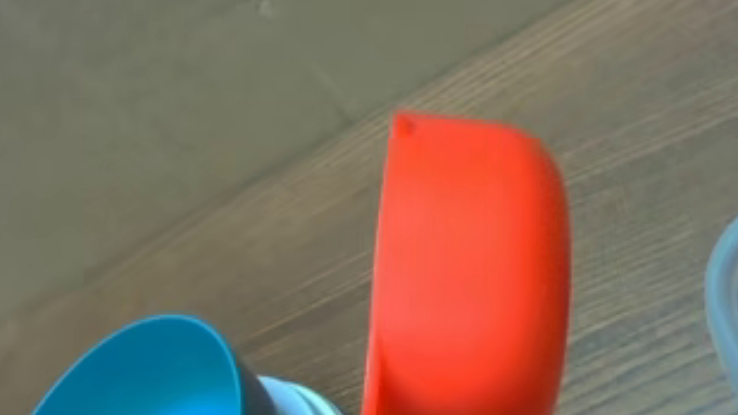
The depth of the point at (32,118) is 0.579 m.
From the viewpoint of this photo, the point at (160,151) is 0.605 m away.
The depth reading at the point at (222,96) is 0.574 m.
